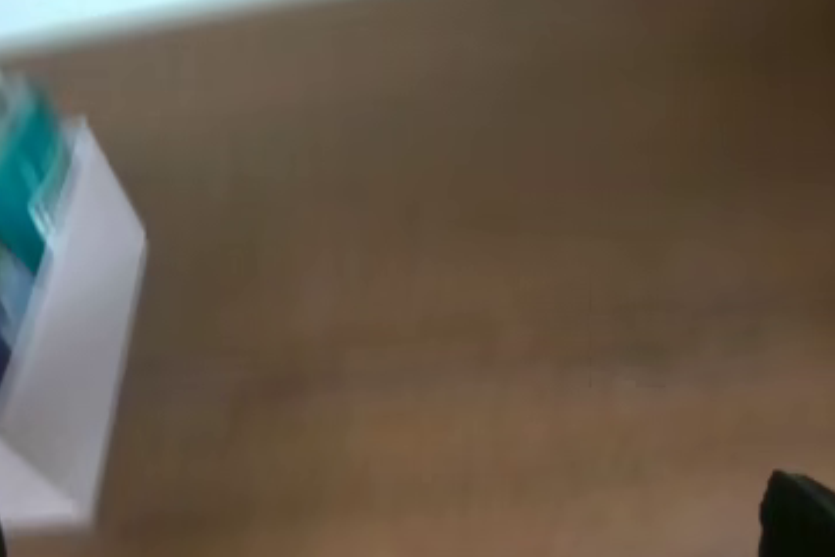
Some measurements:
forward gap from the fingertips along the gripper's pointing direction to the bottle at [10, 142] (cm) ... 26.9
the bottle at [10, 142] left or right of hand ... left
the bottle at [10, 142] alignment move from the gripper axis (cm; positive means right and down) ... [-16.8, 3.2]
